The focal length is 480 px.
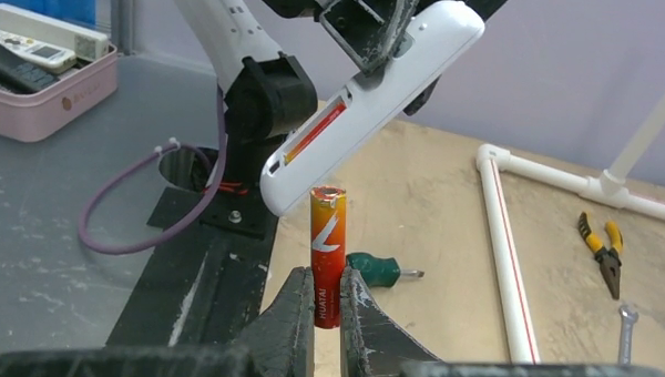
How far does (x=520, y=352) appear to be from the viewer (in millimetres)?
426

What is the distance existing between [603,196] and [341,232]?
716mm

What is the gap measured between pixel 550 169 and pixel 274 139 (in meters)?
0.45

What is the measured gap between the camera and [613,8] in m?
0.72

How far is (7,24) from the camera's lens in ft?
2.05

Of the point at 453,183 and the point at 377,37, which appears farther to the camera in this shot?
the point at 453,183

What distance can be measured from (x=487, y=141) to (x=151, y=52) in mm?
586

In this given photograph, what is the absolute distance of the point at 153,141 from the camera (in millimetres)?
588

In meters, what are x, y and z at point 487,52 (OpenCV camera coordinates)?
(0.247, -0.217, 0.769)

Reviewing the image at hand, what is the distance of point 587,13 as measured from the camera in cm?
72.9

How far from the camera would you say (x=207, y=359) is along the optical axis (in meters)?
0.03

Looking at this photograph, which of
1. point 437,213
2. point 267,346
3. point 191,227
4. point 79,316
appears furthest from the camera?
point 437,213

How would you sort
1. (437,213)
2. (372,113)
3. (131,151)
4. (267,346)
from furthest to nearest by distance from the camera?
(437,213) > (131,151) > (372,113) > (267,346)

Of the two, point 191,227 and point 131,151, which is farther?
point 131,151

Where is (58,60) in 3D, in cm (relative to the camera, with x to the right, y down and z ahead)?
(-34.0, -15.9, 59.7)

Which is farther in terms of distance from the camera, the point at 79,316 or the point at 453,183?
the point at 453,183

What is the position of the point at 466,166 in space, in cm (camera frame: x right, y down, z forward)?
(20.3, -3.3, 72.9)

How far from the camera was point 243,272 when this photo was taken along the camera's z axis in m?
0.46

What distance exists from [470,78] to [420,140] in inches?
5.57

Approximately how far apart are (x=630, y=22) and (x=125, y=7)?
77.1 cm

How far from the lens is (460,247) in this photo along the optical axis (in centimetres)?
56.3

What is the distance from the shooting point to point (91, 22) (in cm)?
74.6

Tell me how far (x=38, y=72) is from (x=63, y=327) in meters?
0.35
